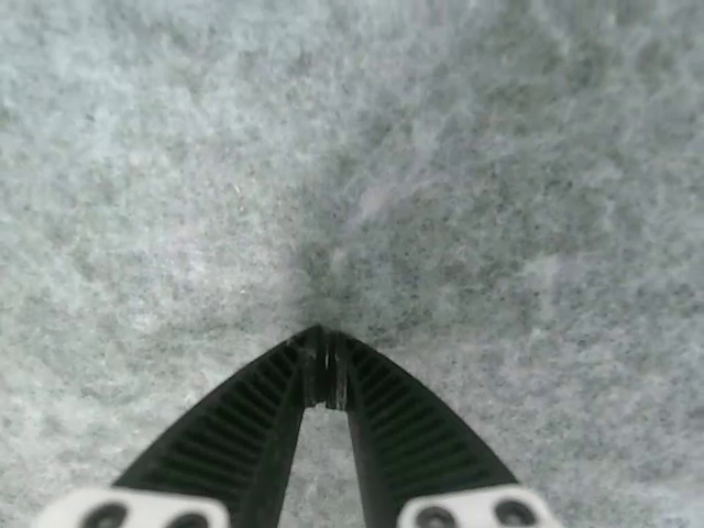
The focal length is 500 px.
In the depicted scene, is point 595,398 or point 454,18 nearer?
point 454,18

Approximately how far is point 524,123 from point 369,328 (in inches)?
2.17

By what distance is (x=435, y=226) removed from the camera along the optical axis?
0.11 m

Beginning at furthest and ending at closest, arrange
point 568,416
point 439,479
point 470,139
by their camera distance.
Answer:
point 568,416 > point 470,139 > point 439,479

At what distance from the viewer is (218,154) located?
0.11 metres

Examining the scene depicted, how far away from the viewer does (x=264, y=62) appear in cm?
9.9

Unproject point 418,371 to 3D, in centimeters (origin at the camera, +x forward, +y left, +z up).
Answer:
(12.0, -1.8, -2.7)

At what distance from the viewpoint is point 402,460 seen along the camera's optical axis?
0.08 m

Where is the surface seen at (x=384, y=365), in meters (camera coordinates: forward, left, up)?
(0.104, -0.008, -0.023)

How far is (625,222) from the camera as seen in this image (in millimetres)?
105

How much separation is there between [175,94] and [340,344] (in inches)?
2.51

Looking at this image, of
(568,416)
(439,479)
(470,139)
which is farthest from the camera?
(568,416)

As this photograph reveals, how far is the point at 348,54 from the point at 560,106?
1.68 inches

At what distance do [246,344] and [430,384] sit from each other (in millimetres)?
45

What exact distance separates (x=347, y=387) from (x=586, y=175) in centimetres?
6.6

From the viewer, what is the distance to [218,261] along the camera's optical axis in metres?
0.11

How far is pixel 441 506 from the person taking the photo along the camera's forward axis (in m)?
0.07

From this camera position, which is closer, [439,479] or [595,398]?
[439,479]

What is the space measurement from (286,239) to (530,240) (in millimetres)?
53

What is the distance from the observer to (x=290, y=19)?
0.10 metres

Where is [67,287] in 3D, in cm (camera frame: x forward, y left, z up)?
(11.7, 6.5, -0.7)

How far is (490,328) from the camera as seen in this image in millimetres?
115

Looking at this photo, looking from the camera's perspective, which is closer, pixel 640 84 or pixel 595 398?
pixel 640 84
